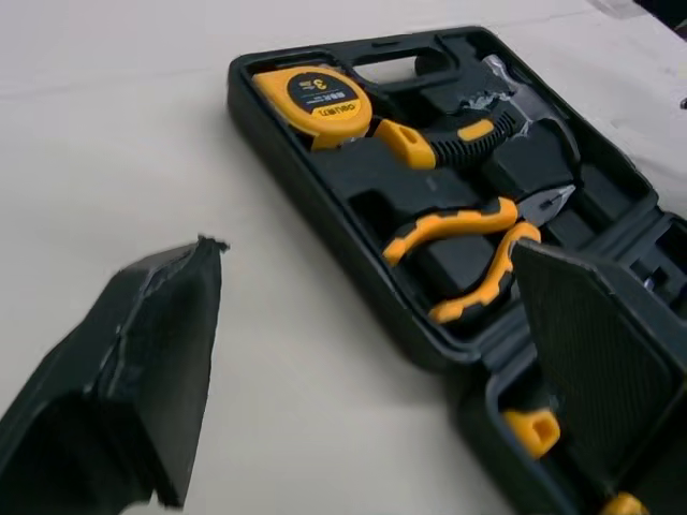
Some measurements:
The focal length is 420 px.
### I want the one farther from the camera, the surface at <394, 223> or the surface at <369, 45>.
The surface at <369, 45>

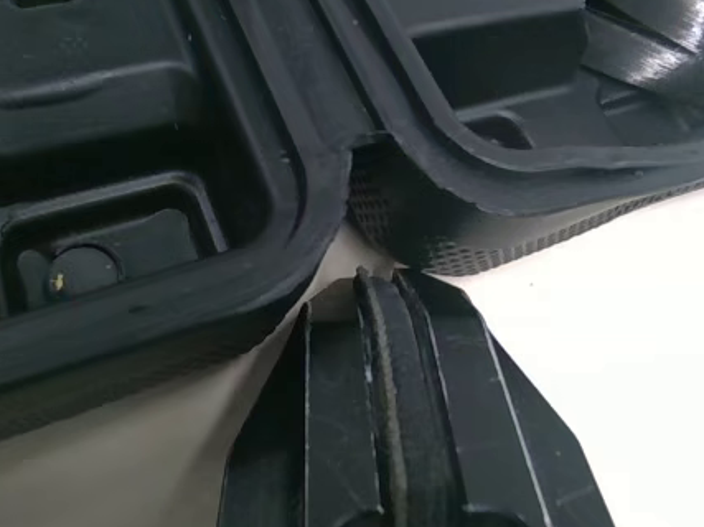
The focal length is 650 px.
### I want the one farther from the camera, the surface at <666, 508> or the surface at <150, 292>.
The surface at <666, 508>

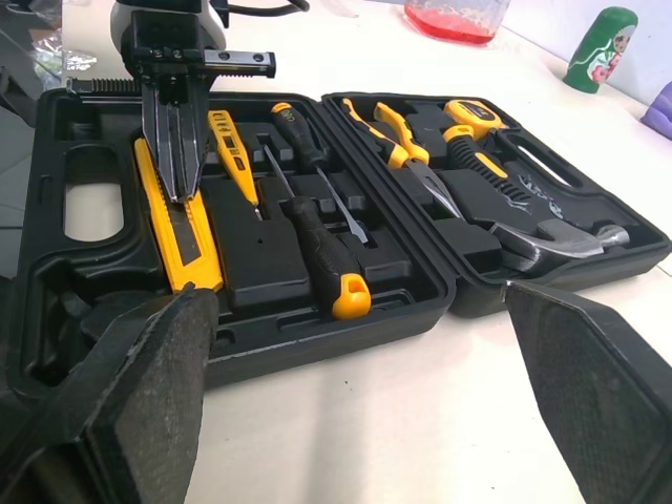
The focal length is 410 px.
### I want the one farther from the camera, the surface at <463, 232> or the surface at <390, 144>.
The surface at <390, 144>

